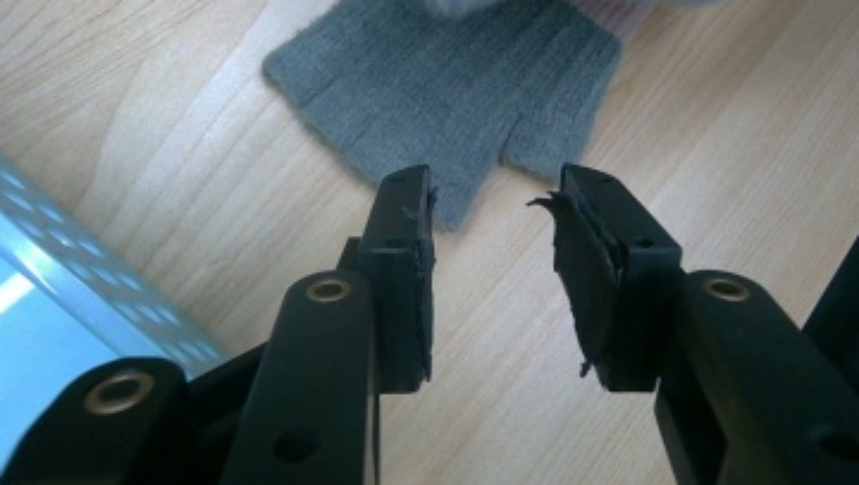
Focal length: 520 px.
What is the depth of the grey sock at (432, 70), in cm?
19.7
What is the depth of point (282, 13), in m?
0.196
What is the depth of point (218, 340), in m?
0.172
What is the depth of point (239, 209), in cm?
18.1
